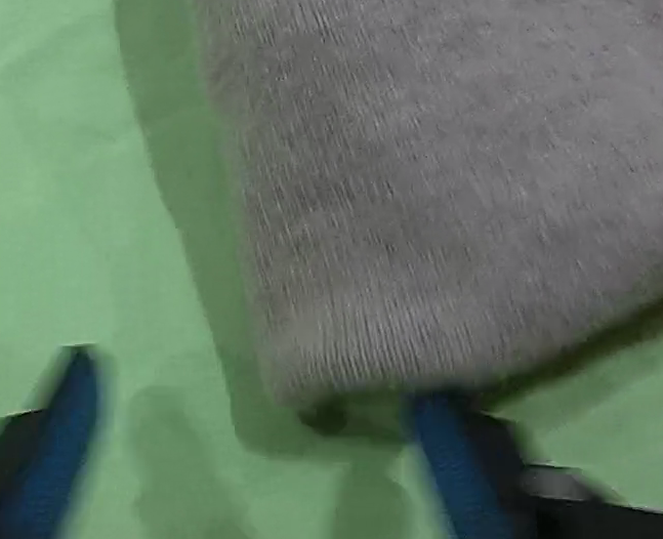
- what is distance of the surface at x=489, y=330 to the camera
In centimetres, please. Use a full sentence.
- The surface at x=489, y=330 has a depth from the camera of 11.5 centimeters.
- Which is at less depth: the surface at x=130, y=263 or the surface at x=560, y=335? Use a full sentence.
- Of the surface at x=130, y=263 and the surface at x=560, y=335, the lower depth value goes to the surface at x=560, y=335.
- How far would I have to move to get from the surface at x=107, y=521 to the surface at x=181, y=131 in a straight line, in centimetres? Use a full sentence.
- The distance from the surface at x=107, y=521 to the surface at x=181, y=131 is 9.5 centimeters.
- does the surface at x=181, y=131 sit further than 11 centimeters away from the lens
(yes/no)
- yes
